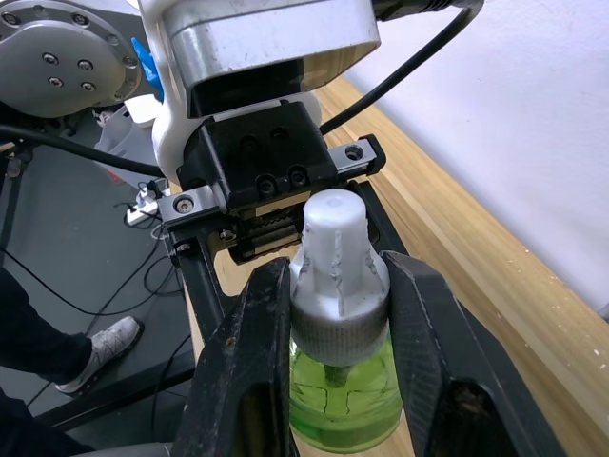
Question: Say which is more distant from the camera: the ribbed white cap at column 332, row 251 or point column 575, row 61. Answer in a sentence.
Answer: For the ribbed white cap at column 332, row 251 versus point column 575, row 61, the deeper object is point column 575, row 61.

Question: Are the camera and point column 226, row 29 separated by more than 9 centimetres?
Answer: No

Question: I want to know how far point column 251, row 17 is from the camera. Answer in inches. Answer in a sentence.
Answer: From the viewpoint of this photo, point column 251, row 17 is 2.8 inches away.

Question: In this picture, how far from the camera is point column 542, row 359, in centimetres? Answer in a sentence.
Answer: Relative to the camera, point column 542, row 359 sits at a depth of 26.6 centimetres.

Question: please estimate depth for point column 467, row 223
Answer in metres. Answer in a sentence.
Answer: The camera is separated from point column 467, row 223 by 0.358 metres.

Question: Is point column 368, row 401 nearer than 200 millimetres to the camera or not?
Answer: Yes

